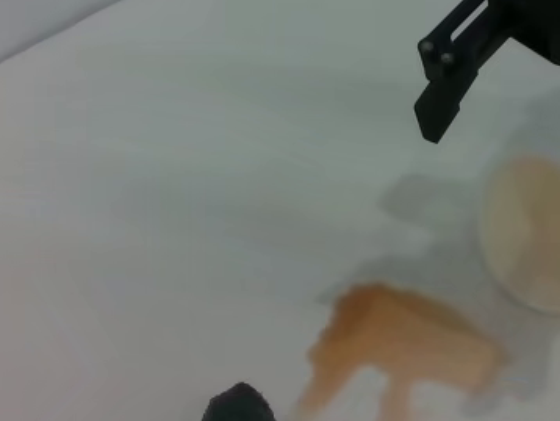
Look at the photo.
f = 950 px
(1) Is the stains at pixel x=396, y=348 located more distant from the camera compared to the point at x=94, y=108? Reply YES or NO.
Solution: NO
